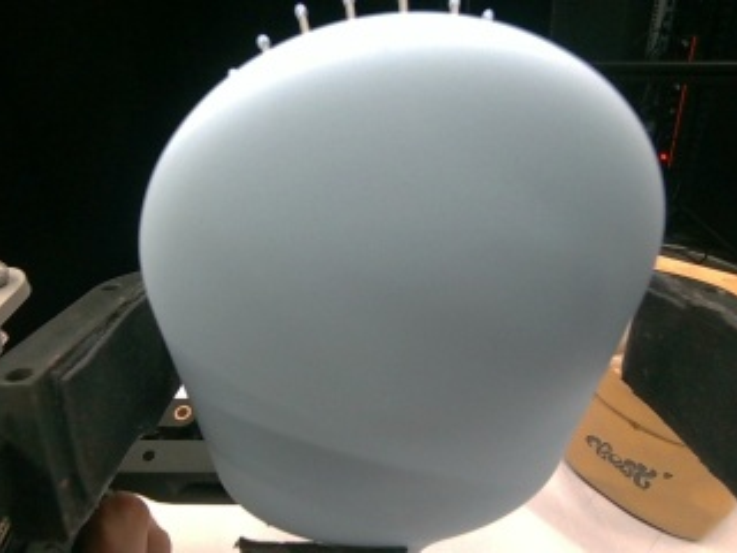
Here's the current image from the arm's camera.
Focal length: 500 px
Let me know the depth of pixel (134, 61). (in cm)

76.3 centimeters.

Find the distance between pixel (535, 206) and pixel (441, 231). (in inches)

Around 0.5 inches.

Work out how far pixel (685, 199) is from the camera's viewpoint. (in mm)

It's about 1686 millimeters away.

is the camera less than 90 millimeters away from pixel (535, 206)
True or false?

true

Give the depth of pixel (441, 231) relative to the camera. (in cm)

The depth is 6.7 centimeters.

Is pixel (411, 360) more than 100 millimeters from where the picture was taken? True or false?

false

